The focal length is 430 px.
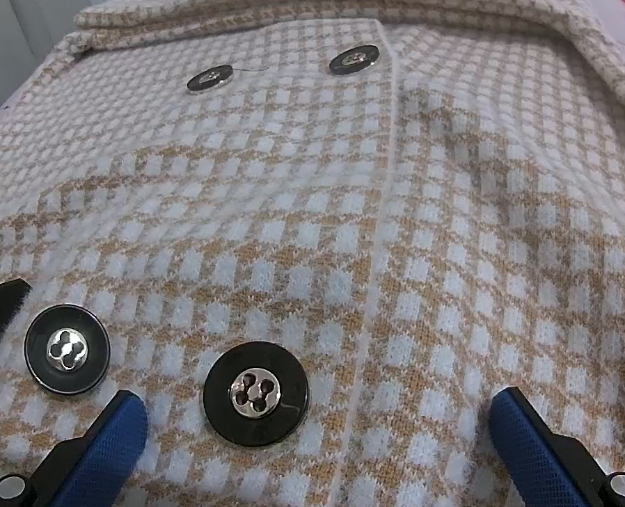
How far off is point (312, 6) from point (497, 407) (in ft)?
0.848

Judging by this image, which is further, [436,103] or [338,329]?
[436,103]

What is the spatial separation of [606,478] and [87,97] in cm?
32.4

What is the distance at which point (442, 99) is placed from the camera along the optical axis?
17.2 cm

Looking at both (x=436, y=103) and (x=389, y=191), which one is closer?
(x=389, y=191)

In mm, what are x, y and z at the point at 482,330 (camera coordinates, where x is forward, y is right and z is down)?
(113, 48, 21)

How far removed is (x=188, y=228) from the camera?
13.2cm

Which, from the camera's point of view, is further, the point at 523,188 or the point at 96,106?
the point at 96,106

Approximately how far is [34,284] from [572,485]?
173 mm

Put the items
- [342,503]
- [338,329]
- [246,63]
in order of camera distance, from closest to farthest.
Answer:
1. [342,503]
2. [338,329]
3. [246,63]

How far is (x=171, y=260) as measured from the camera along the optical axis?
124 mm

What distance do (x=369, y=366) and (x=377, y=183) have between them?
6.0 centimetres

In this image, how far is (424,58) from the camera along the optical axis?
8.54 inches

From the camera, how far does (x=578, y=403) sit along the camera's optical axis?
0.331 ft

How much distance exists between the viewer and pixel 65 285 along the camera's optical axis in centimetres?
12.5

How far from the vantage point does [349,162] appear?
5.93 inches

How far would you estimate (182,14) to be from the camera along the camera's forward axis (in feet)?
0.895

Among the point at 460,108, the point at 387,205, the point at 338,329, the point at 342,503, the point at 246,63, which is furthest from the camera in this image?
the point at 246,63

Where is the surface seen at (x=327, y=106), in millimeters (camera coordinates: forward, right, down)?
(181, 6, -65)

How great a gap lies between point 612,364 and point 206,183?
153 mm

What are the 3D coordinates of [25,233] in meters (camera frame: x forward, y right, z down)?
(0.156, -0.124, -0.011)

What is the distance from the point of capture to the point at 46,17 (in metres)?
1.194
